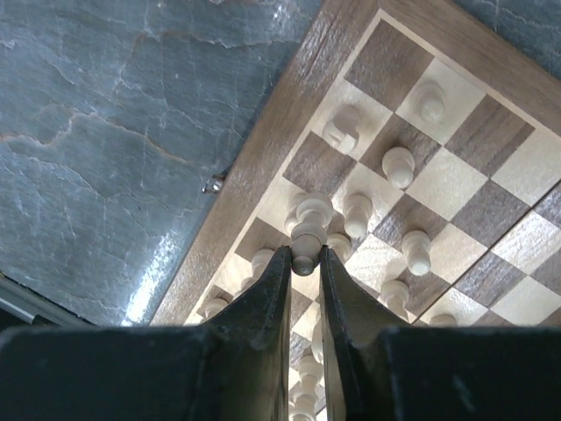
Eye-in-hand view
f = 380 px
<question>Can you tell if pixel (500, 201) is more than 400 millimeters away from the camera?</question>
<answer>No</answer>
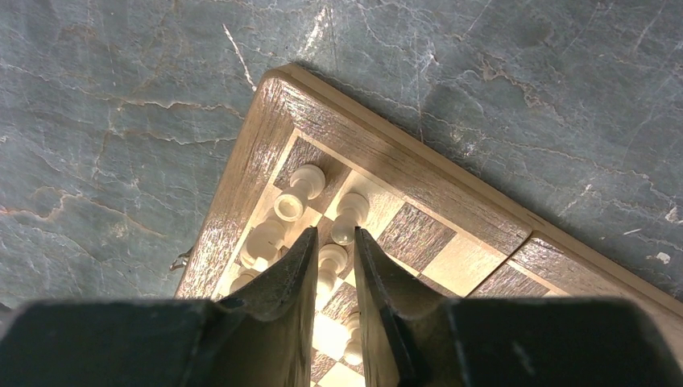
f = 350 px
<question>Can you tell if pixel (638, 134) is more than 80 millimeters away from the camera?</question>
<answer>Yes</answer>
